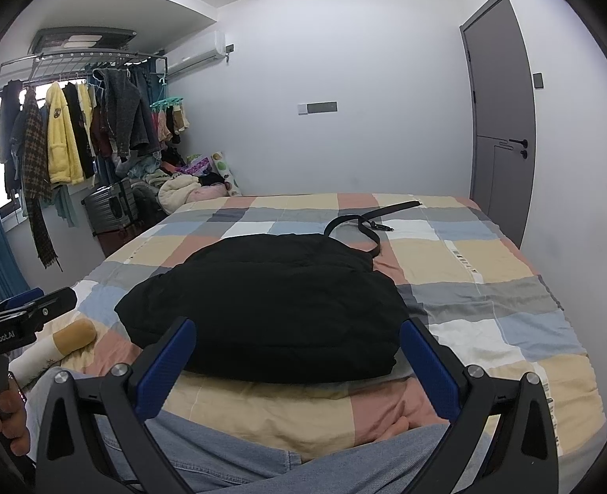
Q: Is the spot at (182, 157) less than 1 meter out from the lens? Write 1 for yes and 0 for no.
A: 0
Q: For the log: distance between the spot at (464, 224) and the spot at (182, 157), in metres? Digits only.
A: 2.645
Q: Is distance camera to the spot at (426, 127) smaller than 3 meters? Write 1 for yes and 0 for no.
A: 1
